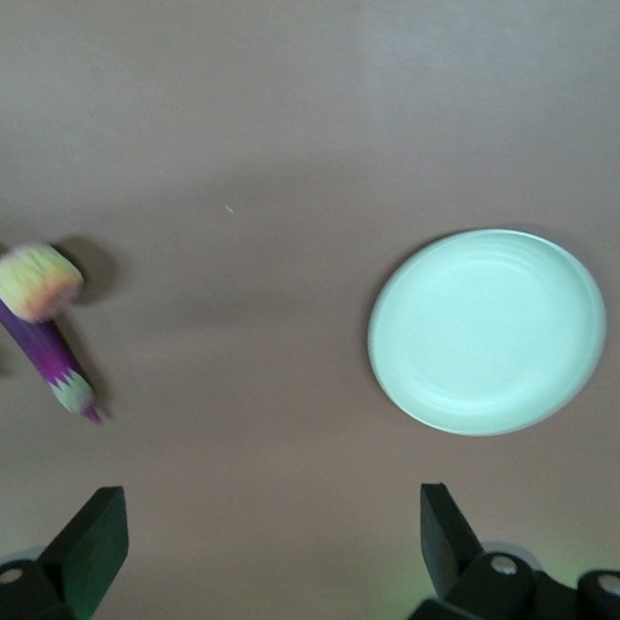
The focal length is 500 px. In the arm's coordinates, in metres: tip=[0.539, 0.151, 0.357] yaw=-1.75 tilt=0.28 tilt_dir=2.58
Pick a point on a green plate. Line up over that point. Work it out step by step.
Green plate: pixel (487, 331)
Where the gripper would land: (329, 240)
Gap right in the picture ≈ 0.163 m
Gap up in the picture ≈ -0.091 m
Picture right, in the arm's axes = (cos(yaw), sin(yaw)) = (cos(-1.75), sin(-1.75)) = (-0.178, -0.984)
Picture up, in the arm's axes = (-sin(yaw), cos(yaw)) = (0.984, -0.178)
Move = gap right × picture right + gap up × picture up = 0.163 × (-0.178, -0.984) + (-0.091) × (0.984, -0.178) = (-0.119, -0.144) m
Target = tip + move = (0.539, 0.151) + (-0.119, -0.144) = (0.420, 0.007) m
Distance to move = √((-0.119)² + (-0.144)²) = 0.187 m
Lined up before the move (within 0.02 m)? 0.187 ≥ 0.02, so no
